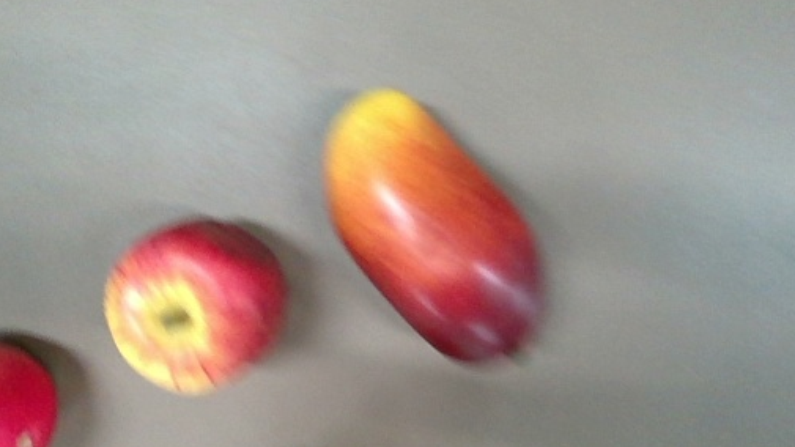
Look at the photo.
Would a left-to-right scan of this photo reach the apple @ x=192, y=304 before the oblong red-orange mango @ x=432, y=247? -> yes
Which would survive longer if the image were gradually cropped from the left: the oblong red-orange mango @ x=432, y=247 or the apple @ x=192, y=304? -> the oblong red-orange mango
